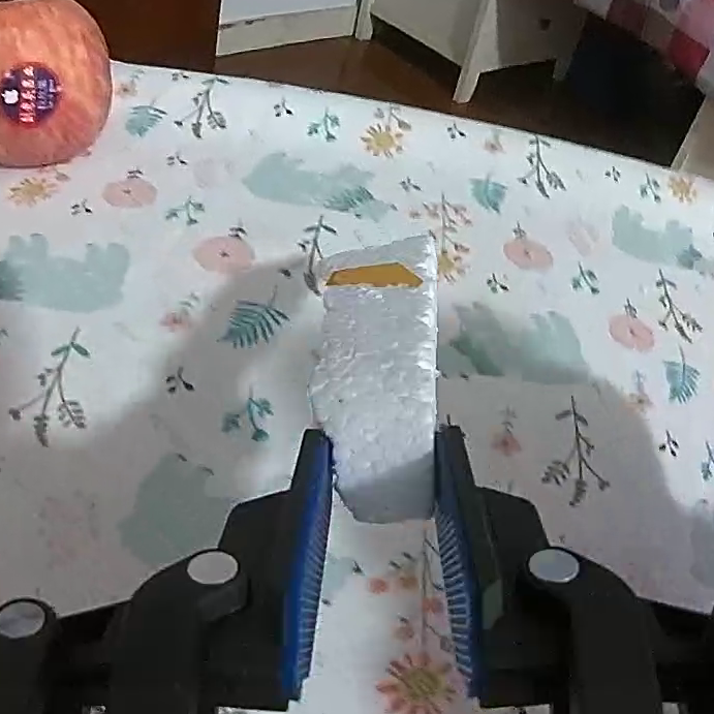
Prompt: Set the gripper width for the bubble wrap: how wide is it?
Response: 1.0in

Prompt: Please give distance of the bubble wrap located at (375,373) from the sticker located at (30,89).
Response: 7.6in

Prompt: At what distance from the camera does the sticker located at (30,89) appear?
Response: 8.6in

